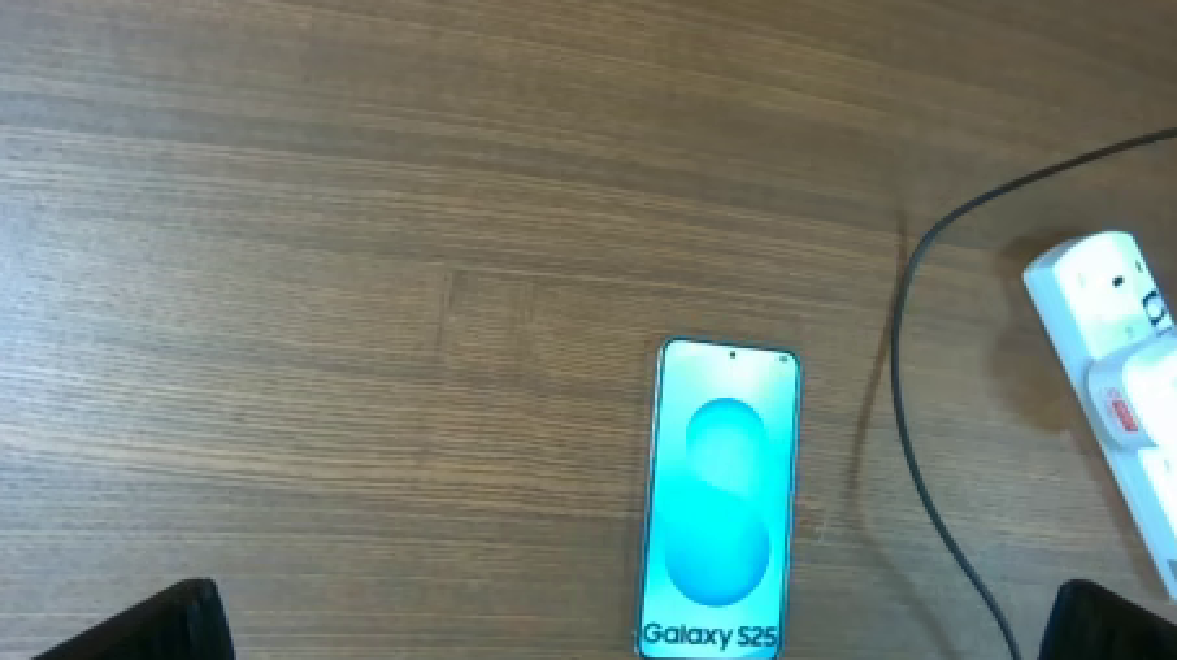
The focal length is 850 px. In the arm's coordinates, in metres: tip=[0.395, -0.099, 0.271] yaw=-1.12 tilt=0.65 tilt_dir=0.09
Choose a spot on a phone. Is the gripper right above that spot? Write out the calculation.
Phone: at (728, 388)
Spot straight below the gripper: (472, 491)
Gap right in the image ~ 0.117 m
Gap up in the image ~ 0.048 m
Image right, in the arm's axes = (cos(yaw), sin(yaw)) = (cos(-1.12), sin(-1.12)) = (0.436, -0.900)
Image up, in the arm's axes = (-sin(yaw), cos(yaw)) = (0.900, 0.436)
Move = gap right * image right + gap up * image up = 0.117 * (0.436, -0.900) + 0.048 * (0.900, 0.436) = (0.094, -0.084) m
Target = tip + move = (0.395, -0.099) + (0.094, -0.084) = (0.489, -0.183) m
Distance to move = sqrt(0.094**2 + (-0.084)**2) = 0.126 m
Lined up (within 0.02 m)? 0.126 >= 0.02, so no
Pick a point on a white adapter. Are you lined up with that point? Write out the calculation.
White adapter: at (1149, 398)
Spot straight below the gripper: (472, 491)
Gap right in the image ~ 0.318 m
Gap up in the image ~ 0.046 m
Image right, in the arm's axes = (cos(yaw), sin(yaw)) = (cos(-1.12), sin(-1.12)) = (0.436, -0.900)
Image up, in the arm's axes = (-sin(yaw), cos(yaw)) = (0.900, 0.436)
Move = gap right * image right + gap up * image up = 0.318 * (0.436, -0.900) + 0.046 * (0.900, 0.436) = (0.180, -0.266) m
Target = tip + move = (0.395, -0.099) + (0.180, -0.266) = (0.575, -0.365) m
Distance to move = sqrt(0.180**2 + (-0.266)**2) = 0.321 m
Lined up (within 0.02 m)? 0.321 >= 0.02, so no
